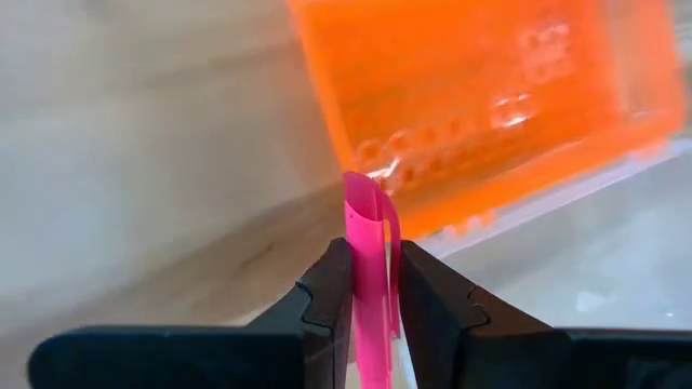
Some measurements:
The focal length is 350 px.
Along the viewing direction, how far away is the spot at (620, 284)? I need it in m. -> 0.237 m
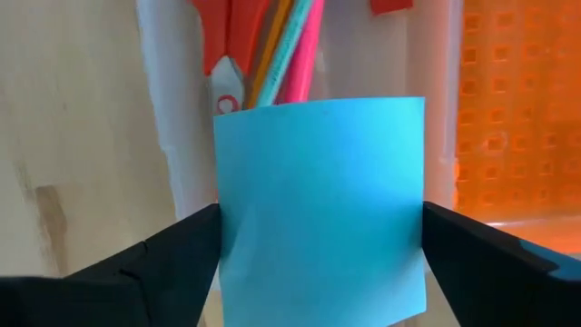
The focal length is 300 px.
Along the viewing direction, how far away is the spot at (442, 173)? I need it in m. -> 0.151 m
